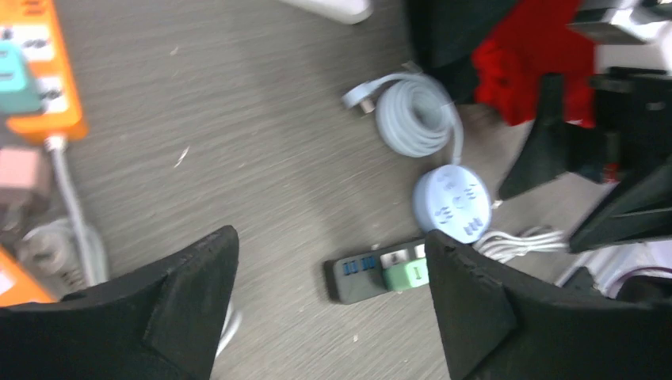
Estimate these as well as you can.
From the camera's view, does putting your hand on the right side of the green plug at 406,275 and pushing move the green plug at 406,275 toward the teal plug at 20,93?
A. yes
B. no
A
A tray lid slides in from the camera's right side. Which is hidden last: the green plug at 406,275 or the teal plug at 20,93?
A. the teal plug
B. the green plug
A
